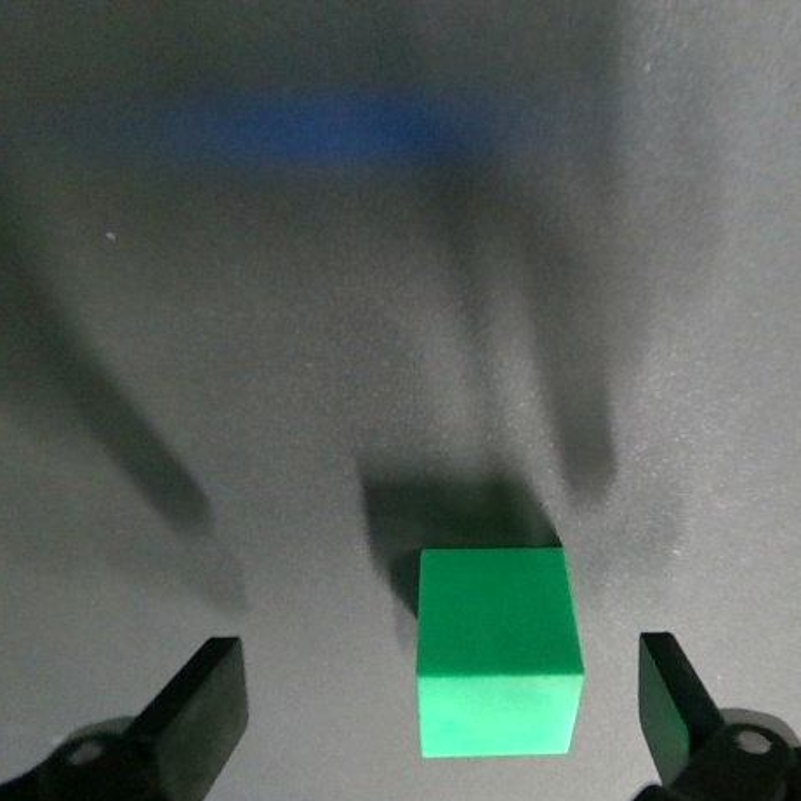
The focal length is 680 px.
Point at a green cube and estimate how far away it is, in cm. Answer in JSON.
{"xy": [499, 659], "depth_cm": 14.0}
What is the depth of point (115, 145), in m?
0.102
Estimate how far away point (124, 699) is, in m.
0.199
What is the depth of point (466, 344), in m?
0.127
